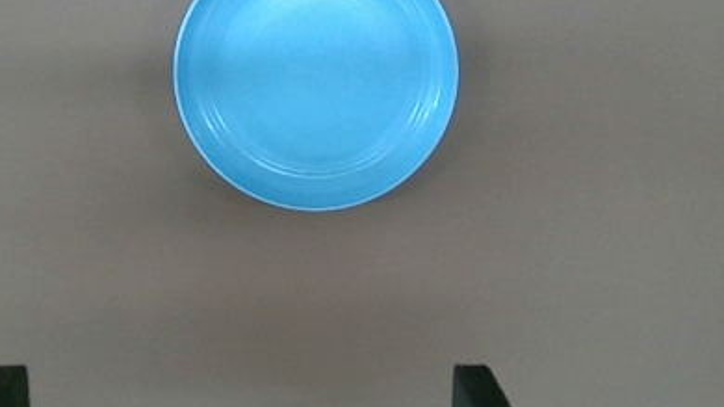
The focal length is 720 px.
**To get the tool pointing straight at the blue plate seen at x=314, y=73, which way do I go and by how much?
Options: 3cm right, 6cm up | 3cm left, 6cm down | 3cm right, 6cm down | 3cm left, 6cm up**
3cm right, 6cm up

**How far is the blue plate seen at x=314, y=73 beyond where the jaws currently end, along the gripper axis?
Options: 161cm | 76cm | 341cm | 36cm**
36cm

